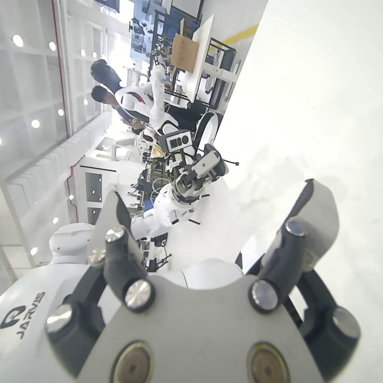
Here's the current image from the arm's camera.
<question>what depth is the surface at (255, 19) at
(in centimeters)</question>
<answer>Approx. 145.0 centimeters.</answer>
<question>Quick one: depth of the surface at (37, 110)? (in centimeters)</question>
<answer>Approx. 400.5 centimeters.</answer>
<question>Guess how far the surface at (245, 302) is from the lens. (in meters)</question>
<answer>Approx. 0.057 meters.</answer>
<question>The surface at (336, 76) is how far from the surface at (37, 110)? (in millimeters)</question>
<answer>Approx. 5579 millimeters.</answer>
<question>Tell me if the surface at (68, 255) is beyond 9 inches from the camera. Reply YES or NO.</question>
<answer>YES.</answer>
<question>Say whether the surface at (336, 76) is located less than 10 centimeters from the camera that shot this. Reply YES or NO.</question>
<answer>NO.</answer>
